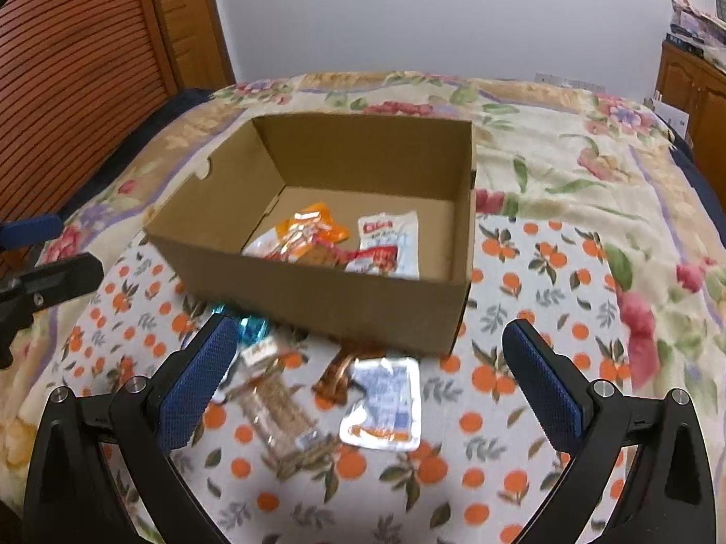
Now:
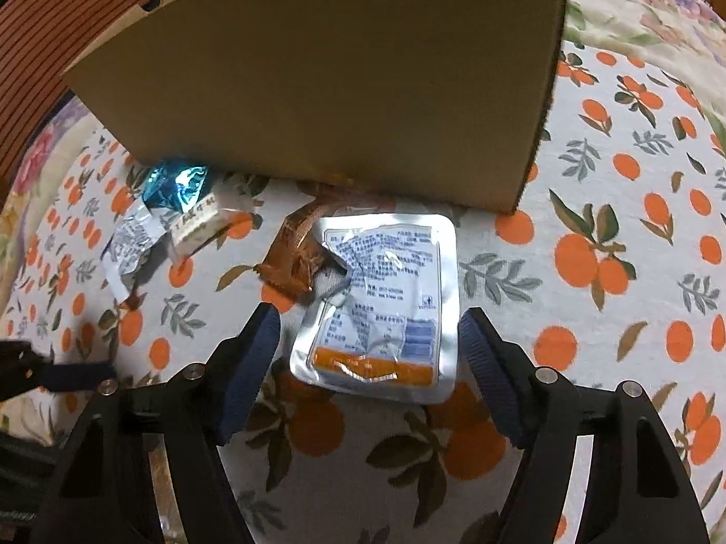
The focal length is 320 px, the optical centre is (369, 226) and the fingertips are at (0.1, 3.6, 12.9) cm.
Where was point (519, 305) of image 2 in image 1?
[451, 403]
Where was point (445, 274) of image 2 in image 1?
[413, 389]
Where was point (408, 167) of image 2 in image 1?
[394, 338]
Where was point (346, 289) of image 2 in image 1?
[366, 398]
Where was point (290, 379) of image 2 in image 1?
[338, 442]
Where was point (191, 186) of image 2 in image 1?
[252, 329]
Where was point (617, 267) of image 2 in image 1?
[508, 381]
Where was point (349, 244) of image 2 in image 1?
[365, 377]
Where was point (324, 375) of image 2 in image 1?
[357, 438]
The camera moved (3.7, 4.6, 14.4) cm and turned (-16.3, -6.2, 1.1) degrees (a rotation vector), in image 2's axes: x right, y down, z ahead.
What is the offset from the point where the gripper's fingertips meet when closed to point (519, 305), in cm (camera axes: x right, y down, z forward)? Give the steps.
Same point in image 1: (451, 403)
Lens distortion: too large to triangulate
Depth by eye ≈ 12.7 cm
Right of the camera ≈ 6.6 cm
Down from the camera ≈ 3.5 cm
From the fingertips = (right, down, depth) − fingertips = (6.6, 3.5, 12.7) − (0.1, 3.6, 12.9) = (6.5, -0.1, -0.2) cm
Would the fingertips close on that exact spot? no
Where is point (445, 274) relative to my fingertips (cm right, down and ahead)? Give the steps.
Same point in image 1: (413, 389)
Lens distortion: too large to triangulate
Depth by eye ≈ 13.9 cm
Right of the camera = (x − centre x) × depth / focal length = (445 − 369) × 13.9 / 320 = 3.3 cm
Down from the camera = (y − centre y) × depth / focal length = (274 − 226) × 13.9 / 320 = 2.1 cm
From the fingertips = (right, down, depth) − fingertips = (3.3, 2.1, 13.9) − (0.1, 3.6, 12.9) = (3.2, -1.5, 1.0) cm
Would the fingertips close on that exact spot? maybe
